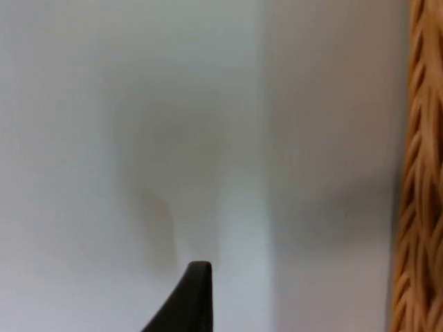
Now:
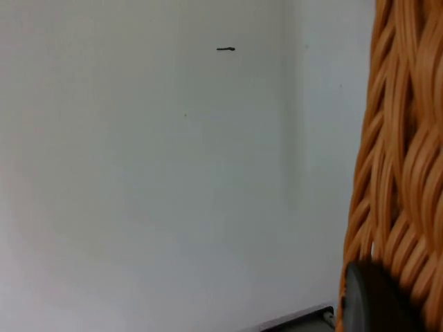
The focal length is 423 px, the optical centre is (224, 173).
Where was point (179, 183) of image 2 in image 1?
out of view
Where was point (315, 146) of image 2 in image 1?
out of view
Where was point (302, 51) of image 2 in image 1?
out of view
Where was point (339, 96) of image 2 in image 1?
out of view
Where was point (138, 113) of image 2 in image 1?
out of view
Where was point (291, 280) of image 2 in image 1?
out of view
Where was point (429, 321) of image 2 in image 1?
on the gripper
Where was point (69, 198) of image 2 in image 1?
out of view
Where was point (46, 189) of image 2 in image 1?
out of view
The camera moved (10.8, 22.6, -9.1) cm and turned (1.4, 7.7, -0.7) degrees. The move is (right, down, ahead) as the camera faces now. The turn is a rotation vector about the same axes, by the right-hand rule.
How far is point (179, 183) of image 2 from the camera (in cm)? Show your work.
In image 1: out of view, so can't triangulate
Depth ~ 32.2 cm
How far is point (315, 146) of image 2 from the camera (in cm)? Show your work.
In image 1: out of view, so can't triangulate
Depth ~ 36.1 cm
